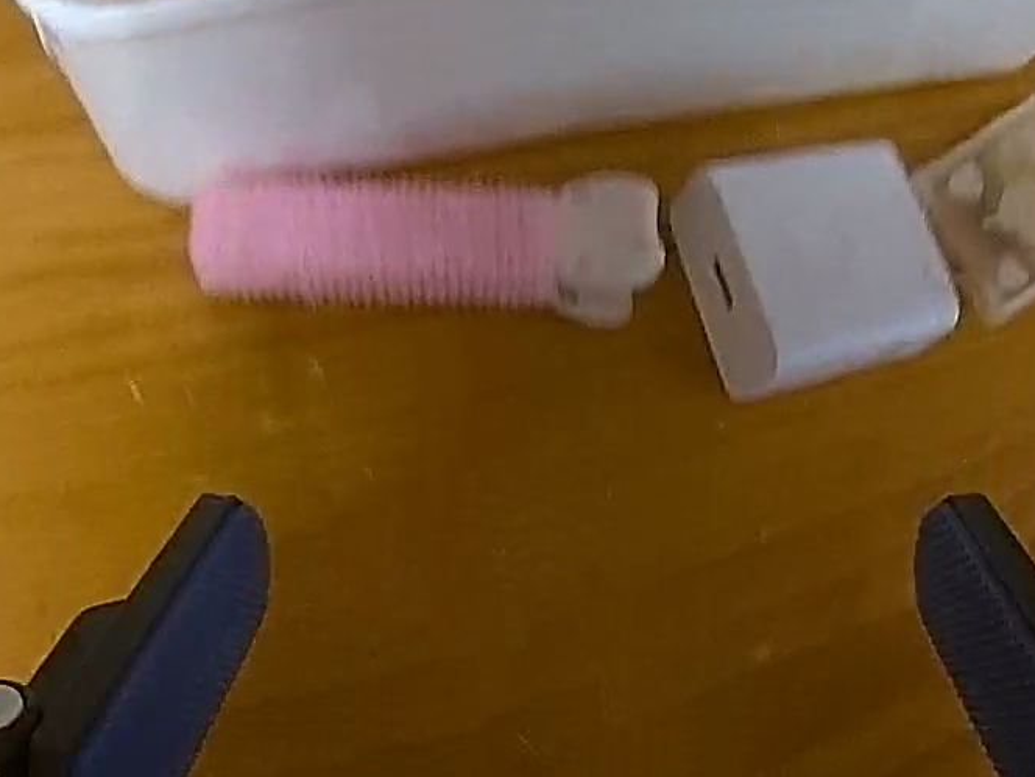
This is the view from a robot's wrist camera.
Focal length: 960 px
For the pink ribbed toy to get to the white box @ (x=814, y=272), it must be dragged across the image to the right.
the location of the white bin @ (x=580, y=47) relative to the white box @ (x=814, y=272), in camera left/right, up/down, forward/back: 5.4 centimeters to the left, 4.9 centimeters up and 1.4 centimeters back
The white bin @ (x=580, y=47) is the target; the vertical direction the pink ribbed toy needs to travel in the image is up.
